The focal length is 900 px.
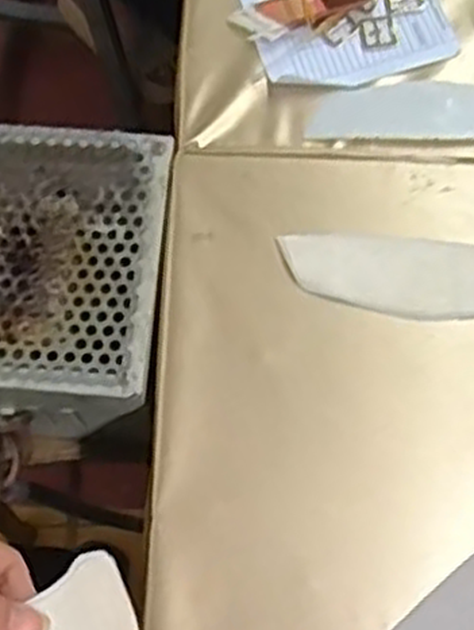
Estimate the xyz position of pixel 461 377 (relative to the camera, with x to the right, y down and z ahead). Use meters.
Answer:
(0.153, 0.042, 0.605)

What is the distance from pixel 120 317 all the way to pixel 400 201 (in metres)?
0.215

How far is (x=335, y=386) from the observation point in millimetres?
604

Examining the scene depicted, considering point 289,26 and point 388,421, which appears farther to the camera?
point 289,26

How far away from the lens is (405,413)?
0.598 meters

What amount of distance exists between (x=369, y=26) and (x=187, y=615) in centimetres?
45.1

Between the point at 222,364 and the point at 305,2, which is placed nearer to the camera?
the point at 222,364

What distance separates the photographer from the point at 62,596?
0.402m

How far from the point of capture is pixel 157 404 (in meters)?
0.601

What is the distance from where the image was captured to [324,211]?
2.103 ft

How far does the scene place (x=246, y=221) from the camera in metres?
0.638

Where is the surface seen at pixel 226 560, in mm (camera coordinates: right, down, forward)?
(-7, 157, 570)

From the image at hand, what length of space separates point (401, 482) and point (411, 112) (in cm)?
27.5

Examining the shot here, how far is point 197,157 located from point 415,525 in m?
0.303

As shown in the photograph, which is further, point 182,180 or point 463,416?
point 182,180

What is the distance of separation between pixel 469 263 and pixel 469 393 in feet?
0.302

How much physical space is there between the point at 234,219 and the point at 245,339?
8.8 cm

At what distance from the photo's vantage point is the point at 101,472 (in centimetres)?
120.3

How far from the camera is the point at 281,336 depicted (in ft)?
2.019

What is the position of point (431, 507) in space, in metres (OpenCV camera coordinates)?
(0.127, 0.126, 0.577)

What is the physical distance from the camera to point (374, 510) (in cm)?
57.9
